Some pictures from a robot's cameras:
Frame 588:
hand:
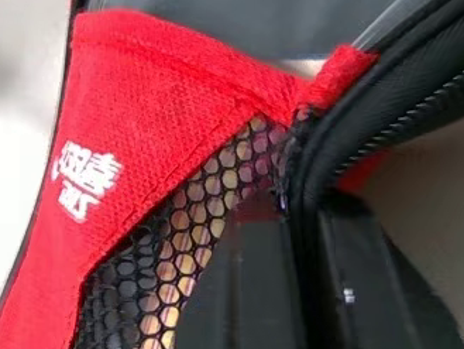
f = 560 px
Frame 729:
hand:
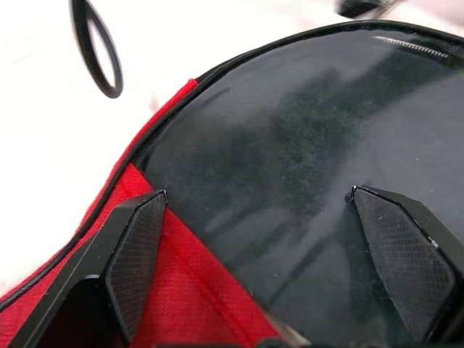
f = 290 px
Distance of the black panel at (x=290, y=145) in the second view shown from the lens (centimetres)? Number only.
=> 11.7
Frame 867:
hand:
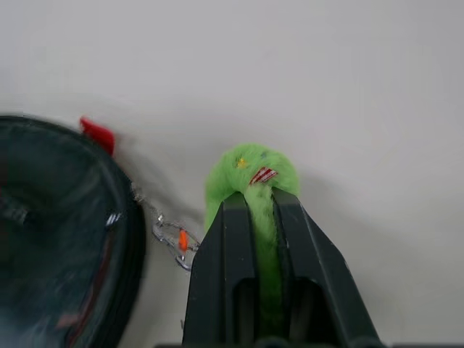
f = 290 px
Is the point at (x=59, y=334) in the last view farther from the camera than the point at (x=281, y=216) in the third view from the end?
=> Yep.
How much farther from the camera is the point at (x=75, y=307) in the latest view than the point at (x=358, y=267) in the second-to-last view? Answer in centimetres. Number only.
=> 2.5
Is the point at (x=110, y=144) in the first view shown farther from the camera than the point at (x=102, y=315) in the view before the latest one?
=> Yep.
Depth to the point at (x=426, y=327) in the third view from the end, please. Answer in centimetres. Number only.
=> 6.4
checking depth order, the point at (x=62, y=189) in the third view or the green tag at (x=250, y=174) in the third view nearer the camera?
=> green tag at (x=250, y=174) in the third view
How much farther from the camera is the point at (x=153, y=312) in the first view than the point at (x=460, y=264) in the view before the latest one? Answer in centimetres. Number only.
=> 4.6
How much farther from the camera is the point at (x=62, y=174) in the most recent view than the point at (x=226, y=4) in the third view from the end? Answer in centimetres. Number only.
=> 2.5
